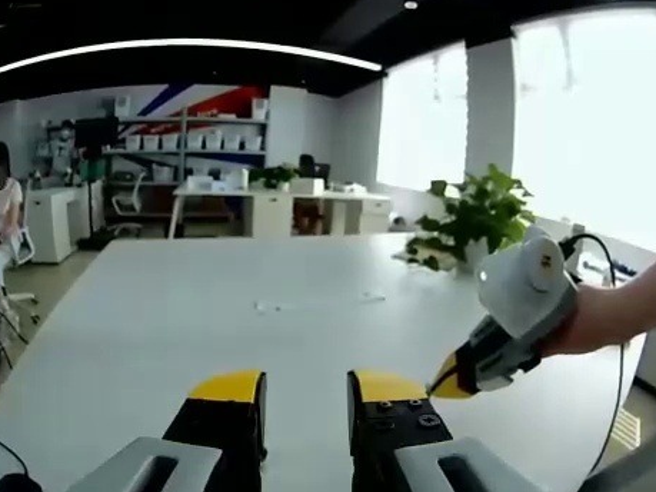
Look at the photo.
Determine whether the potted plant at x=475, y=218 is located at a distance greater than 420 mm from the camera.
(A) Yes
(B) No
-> (A) Yes
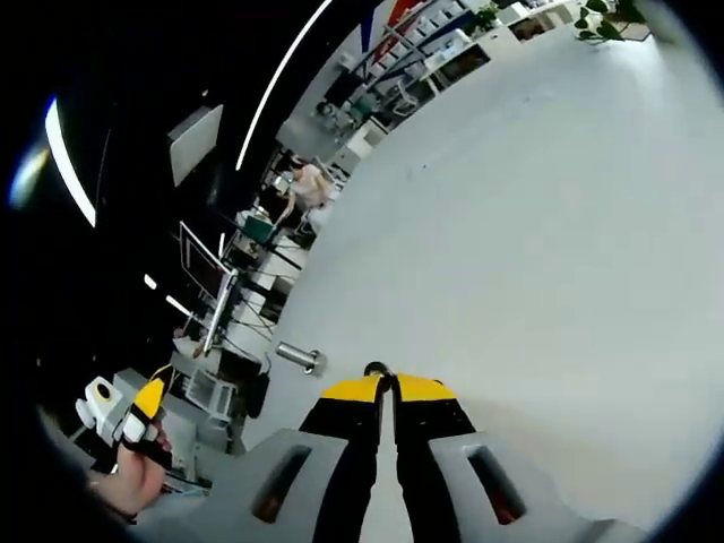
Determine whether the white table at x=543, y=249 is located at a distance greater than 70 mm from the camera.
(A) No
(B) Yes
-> (B) Yes
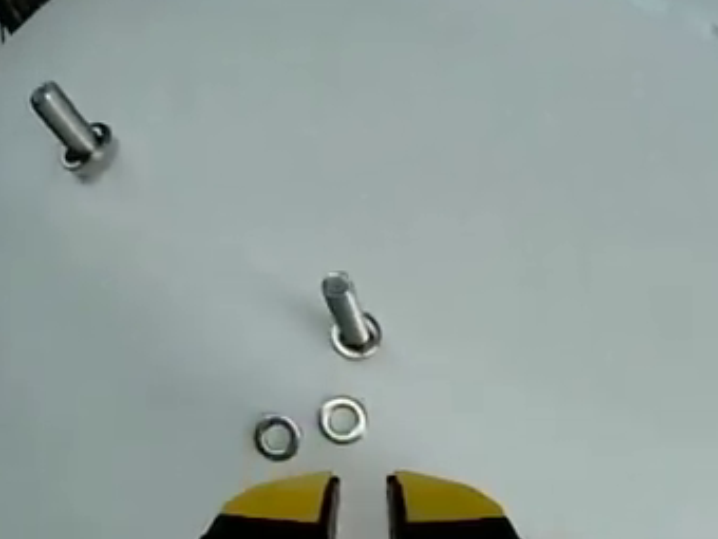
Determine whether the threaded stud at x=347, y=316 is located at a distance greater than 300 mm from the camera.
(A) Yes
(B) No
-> (B) No
